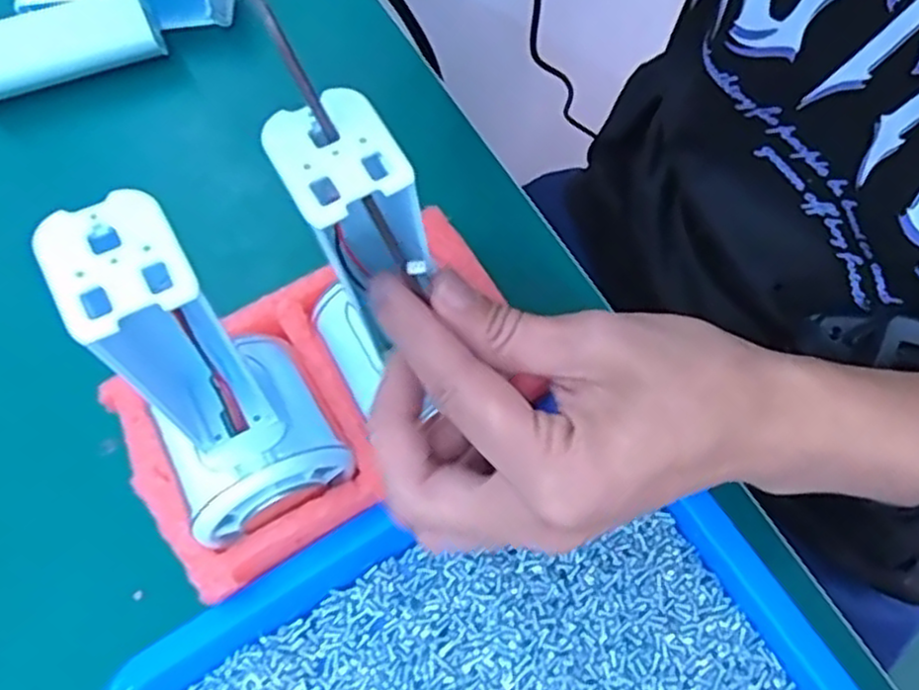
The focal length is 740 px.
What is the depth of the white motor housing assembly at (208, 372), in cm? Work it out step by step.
Edges: (58, 210), (253, 527)
Physical span ≈ 10.3 cm
Span in the image = sqrt((253 - 58)^2 + (527 - 210)^2) = 372 px
Distance = focal length * physical span / span in the image = 740 * 10.3 / 372 = 20.5 cm
